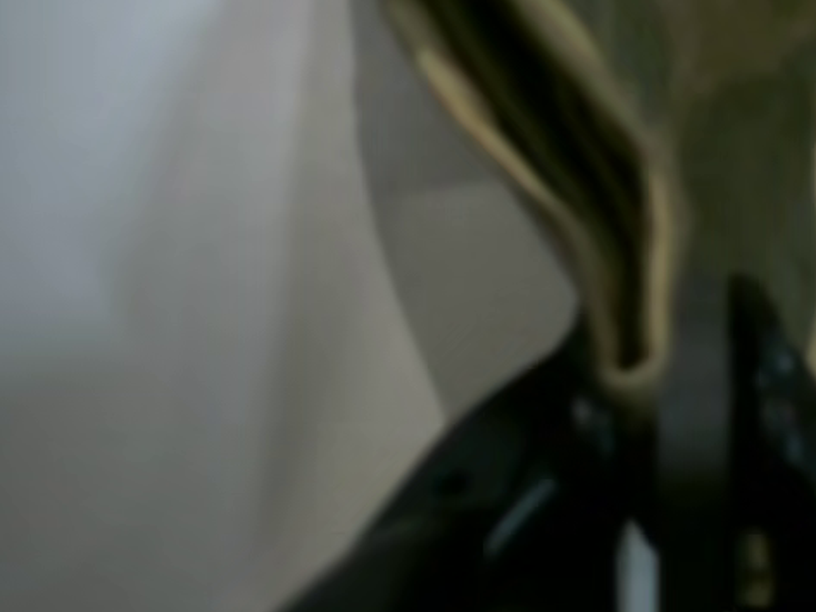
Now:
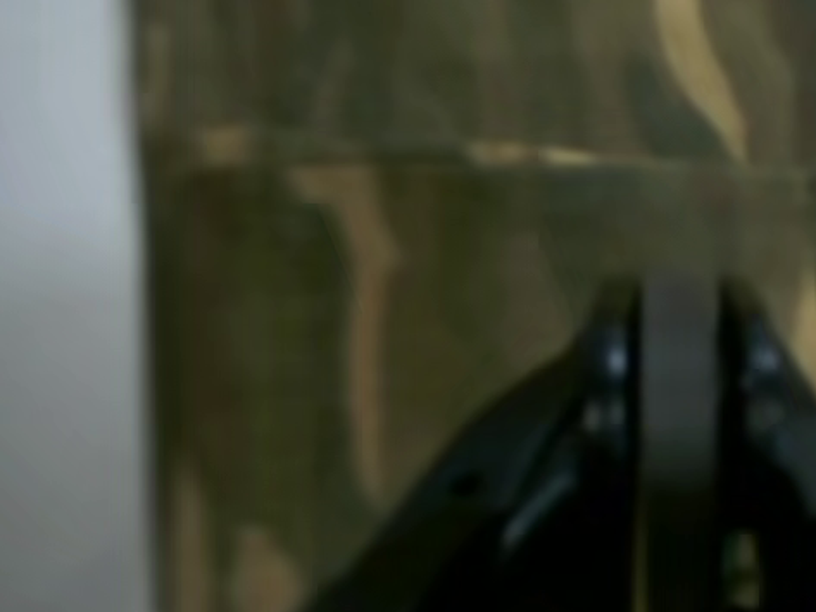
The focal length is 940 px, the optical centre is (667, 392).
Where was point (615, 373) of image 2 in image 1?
on the gripper
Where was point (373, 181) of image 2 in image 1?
out of view
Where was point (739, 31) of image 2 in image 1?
out of view
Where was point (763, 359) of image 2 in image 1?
on the gripper
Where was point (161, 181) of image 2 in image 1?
out of view
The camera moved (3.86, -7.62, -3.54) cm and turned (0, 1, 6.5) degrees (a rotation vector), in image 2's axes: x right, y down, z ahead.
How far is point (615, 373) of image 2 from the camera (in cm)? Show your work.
In image 1: it moves with the camera, so can't triangulate
Estimated depth: about 10.1 cm
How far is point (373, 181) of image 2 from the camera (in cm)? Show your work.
In image 1: out of view, so can't triangulate
Estimated depth: about 15.4 cm
